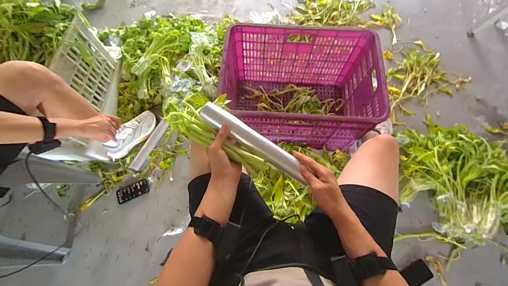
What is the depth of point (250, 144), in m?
0.52
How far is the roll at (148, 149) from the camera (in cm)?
118.4
